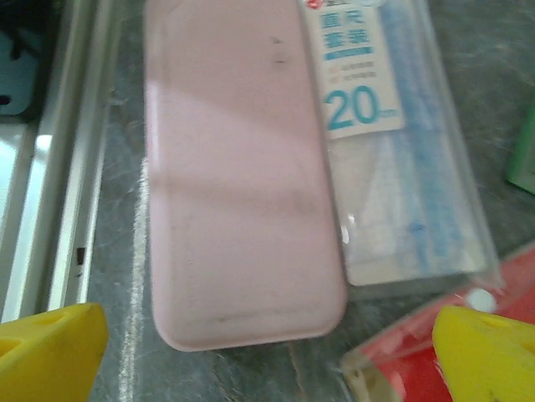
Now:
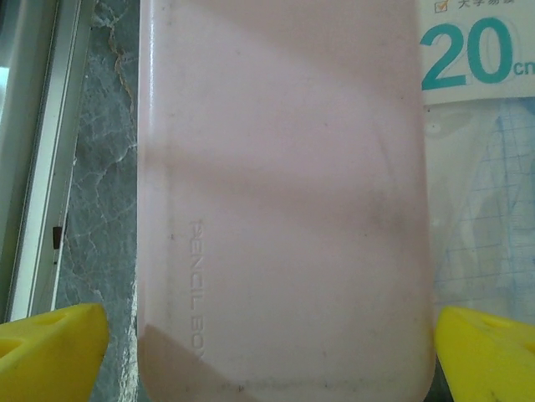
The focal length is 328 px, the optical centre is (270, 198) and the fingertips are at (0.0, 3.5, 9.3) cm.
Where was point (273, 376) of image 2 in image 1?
[243, 310]
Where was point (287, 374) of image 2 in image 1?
[251, 308]
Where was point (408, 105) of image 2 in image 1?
[311, 138]
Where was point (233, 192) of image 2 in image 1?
[210, 198]
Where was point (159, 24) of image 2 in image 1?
[158, 103]
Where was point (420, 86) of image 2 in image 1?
[321, 128]
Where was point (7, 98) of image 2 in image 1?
[49, 156]
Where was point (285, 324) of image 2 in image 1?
[247, 276]
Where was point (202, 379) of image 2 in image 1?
[196, 317]
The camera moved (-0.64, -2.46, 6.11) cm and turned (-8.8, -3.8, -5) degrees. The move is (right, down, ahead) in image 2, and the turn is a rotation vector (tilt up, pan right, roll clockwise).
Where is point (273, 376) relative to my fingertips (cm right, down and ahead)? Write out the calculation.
In image 1: (243, 310)
Lens distortion: small
Corrected for the turn = (243, 310) rotated by (8.8, 3.8, 5) degrees = (258, 254)
Parallax in y = 254 - 376 = -122 px
Pixels from centre = 254 - 198 = 56 px
Depth = (focal length * move down - pixels from centre * move ahead) / parallax = (328 * (-2.46) - 56 * 6.11) / (-122) = (-806.88 - 342.16) / (-122) = -1149.04 / (-122) = 9.4 cm
Right of the camera = (x - centre x) * depth / focal length = (273 - 270) * 9.4 / 328 = 0.1 cm
Down from the camera = (y - centre y) * depth / focal length = (376 - 198) * 9.4 / 328 = 5.1 cm
Offset = (right, down, depth) - fingertips = (0.1, 5.1, 9.4) - (0.0, 3.5, 9.3) = (0.1, 1.6, 0.1) cm
Is that point where the fingertips would close? maybe
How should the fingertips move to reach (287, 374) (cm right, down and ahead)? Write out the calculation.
In image 1: (251, 308)
Lens distortion: small
Corrected for the turn = (251, 308) rotated by (8.8, 3.8, 5) degrees = (266, 253)
Parallax in y = 253 - 374 = -121 px
Pixels from centre = 253 - 198 = 55 px
Depth = (focal length * move down - pixels from centre * move ahead) / parallax = (328 * (-2.46) - 55 * 6.11) / (-121) = (-806.88 - 336.05) / (-121) = -1142.93 / (-121) = 9.4 cm
Right of the camera = (x - centre x) * depth / focal length = (287 - 270) * 9.4 / 328 = 0.5 cm
Down from the camera = (y - centre y) * depth / focal length = (374 - 198) * 9.4 / 328 = 5.0 cm
Offset = (right, down, depth) - fingertips = (0.5, 5.0, 9.4) - (0.0, 3.5, 9.3) = (0.5, 1.5, 0.1) cm
Is that point where the fingertips would close? maybe
